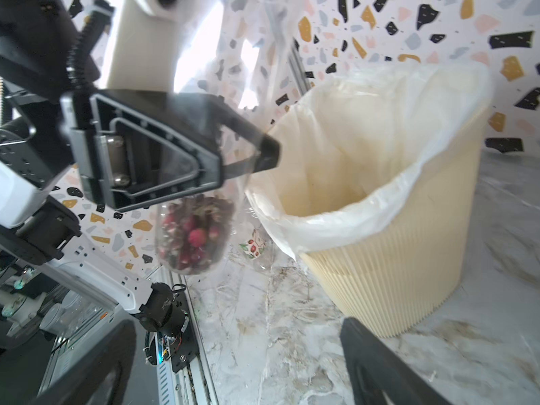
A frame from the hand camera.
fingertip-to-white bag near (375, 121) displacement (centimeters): right by 21; up by 3; forward by 31
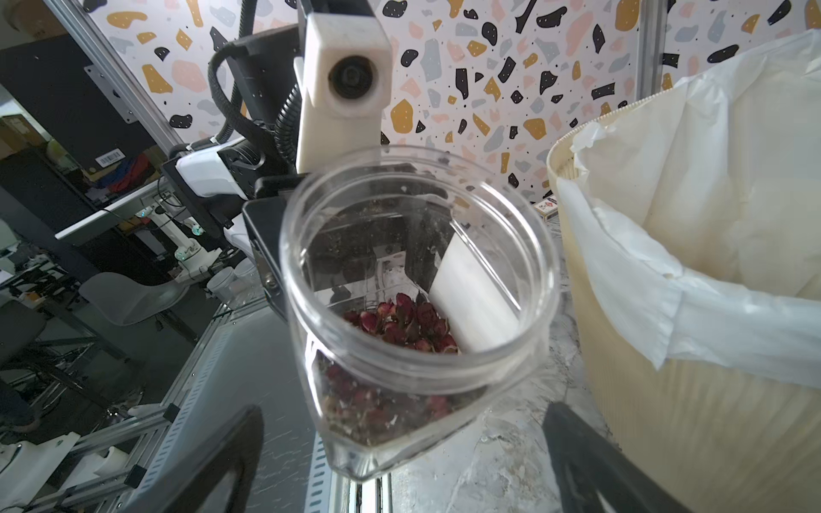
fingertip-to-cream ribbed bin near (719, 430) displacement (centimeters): right by 18; down by 7; forward by 5
